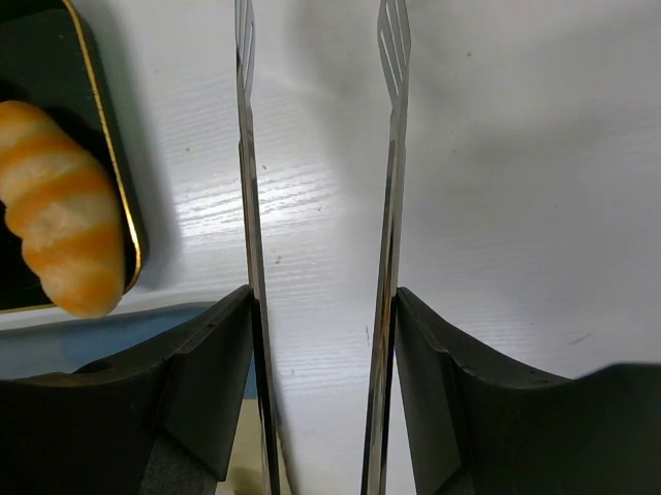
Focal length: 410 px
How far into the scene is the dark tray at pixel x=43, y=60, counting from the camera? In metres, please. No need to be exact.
Approx. 0.24 m.

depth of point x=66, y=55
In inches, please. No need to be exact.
Approx. 9 in.

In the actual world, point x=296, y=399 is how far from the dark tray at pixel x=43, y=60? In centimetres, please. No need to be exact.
Approx. 26 cm.

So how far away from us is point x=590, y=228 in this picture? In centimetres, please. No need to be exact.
Approx. 22 cm.

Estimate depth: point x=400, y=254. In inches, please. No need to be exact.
Approx. 9 in.

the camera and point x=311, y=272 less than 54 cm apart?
Yes.

